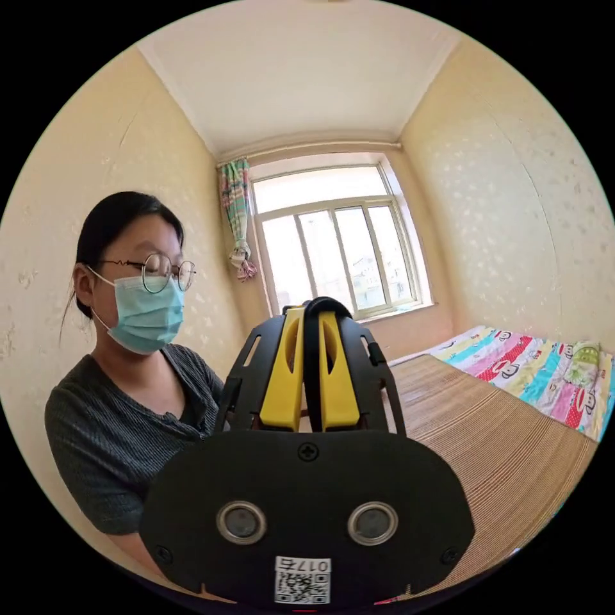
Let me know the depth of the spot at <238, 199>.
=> approximately 152 centimeters
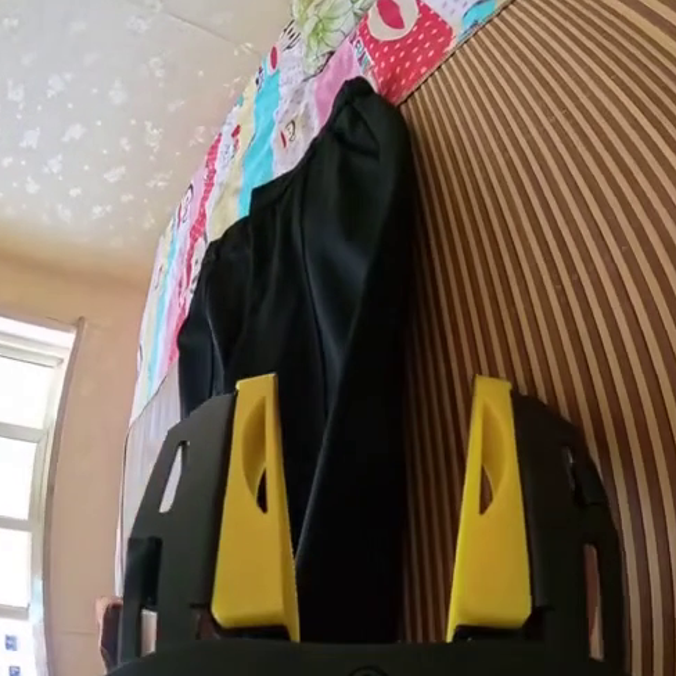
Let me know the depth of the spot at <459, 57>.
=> approximately 26 centimeters
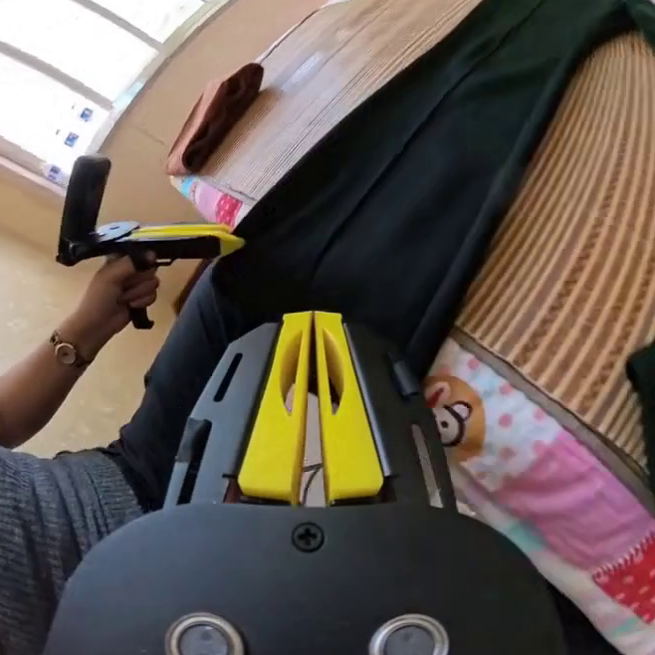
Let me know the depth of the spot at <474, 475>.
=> approximately 14 centimeters
